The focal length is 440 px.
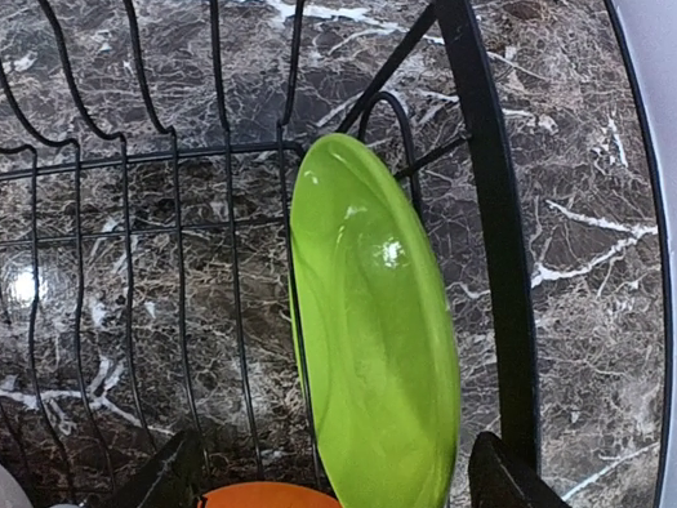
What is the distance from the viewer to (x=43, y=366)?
0.663 ft

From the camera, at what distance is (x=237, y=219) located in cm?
22.9

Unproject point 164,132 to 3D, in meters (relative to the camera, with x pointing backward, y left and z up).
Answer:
(-0.220, 0.094, 0.065)

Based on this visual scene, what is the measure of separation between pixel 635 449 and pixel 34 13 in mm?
533

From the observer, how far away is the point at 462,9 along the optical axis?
0.297 ft

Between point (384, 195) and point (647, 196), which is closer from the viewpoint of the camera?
point (384, 195)

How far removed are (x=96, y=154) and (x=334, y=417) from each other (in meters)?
0.19

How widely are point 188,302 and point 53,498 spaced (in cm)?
15.1

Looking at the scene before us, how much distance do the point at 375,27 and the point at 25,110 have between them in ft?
0.73

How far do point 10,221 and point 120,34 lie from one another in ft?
0.42

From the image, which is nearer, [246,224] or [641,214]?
[246,224]

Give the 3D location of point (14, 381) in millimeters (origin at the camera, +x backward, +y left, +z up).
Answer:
(-198, 183, -74)

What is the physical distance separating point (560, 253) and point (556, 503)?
0.23 m

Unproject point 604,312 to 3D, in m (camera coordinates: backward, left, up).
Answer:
(-0.269, -0.185, -0.043)

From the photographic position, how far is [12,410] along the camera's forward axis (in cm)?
19.6

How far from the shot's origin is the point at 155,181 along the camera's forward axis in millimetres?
222

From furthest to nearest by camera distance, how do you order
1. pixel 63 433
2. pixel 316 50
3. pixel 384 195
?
pixel 316 50
pixel 63 433
pixel 384 195

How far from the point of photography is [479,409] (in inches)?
9.69

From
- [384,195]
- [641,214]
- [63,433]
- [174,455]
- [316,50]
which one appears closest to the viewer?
[174,455]

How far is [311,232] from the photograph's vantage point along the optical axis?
19.0cm

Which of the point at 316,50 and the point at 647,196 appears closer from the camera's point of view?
the point at 316,50

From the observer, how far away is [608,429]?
0.26 meters

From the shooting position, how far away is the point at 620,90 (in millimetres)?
290
